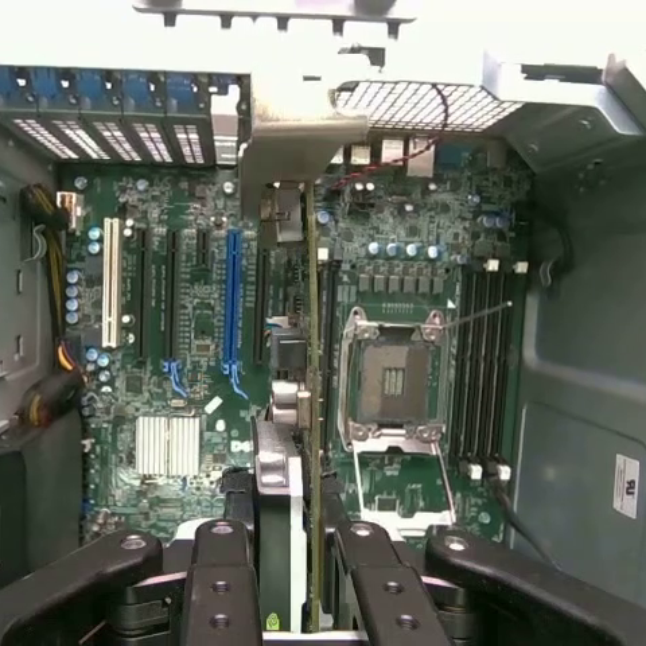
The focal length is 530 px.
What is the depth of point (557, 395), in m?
0.338
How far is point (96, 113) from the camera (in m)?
0.253
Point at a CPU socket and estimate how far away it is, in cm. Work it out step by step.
Pixel: (386, 411)
Edges: (390, 448), (393, 323)
Apparent span = √((393 - 390)² + (448 - 323)²) = 125 px
Physical span ≈ 8.7 cm
Distance = focal length · physical span / apparent span = 530 · 8.7 / 125 = 36.9 cm
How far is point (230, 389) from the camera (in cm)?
37.2
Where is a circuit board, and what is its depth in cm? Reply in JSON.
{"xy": [189, 242], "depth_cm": 36.5}
